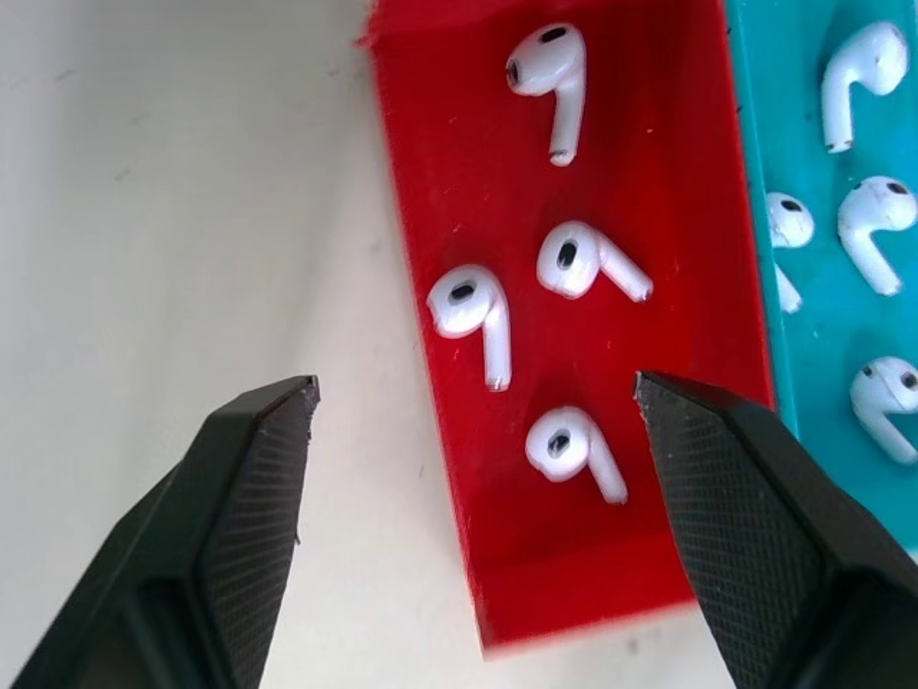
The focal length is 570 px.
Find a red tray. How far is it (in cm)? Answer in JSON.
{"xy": [661, 178], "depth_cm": 17.1}
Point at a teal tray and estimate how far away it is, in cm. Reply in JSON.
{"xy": [846, 326], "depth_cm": 17.6}
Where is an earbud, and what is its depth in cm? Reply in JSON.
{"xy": [547, 63], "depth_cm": 15.3}
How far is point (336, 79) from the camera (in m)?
0.172
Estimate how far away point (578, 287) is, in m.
0.162
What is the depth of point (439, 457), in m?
0.183
